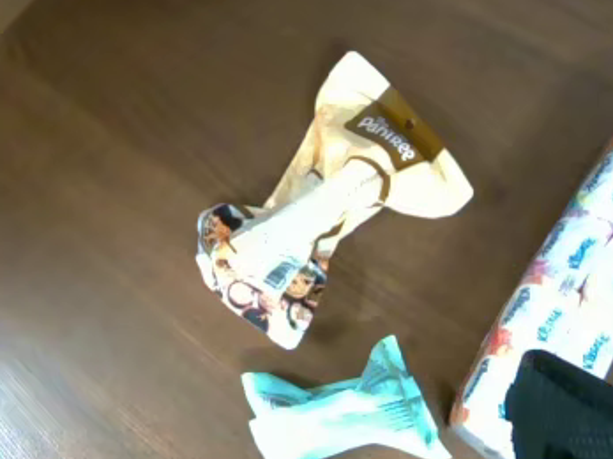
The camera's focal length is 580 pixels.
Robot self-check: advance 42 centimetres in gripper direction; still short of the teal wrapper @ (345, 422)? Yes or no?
No

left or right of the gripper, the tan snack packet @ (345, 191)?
Right

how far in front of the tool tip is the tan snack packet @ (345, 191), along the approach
0.313 metres

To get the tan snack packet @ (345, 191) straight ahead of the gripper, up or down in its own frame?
Down

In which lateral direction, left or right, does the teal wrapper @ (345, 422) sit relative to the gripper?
Right

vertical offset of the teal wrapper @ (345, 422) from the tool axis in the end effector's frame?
Down by 0.226 metres

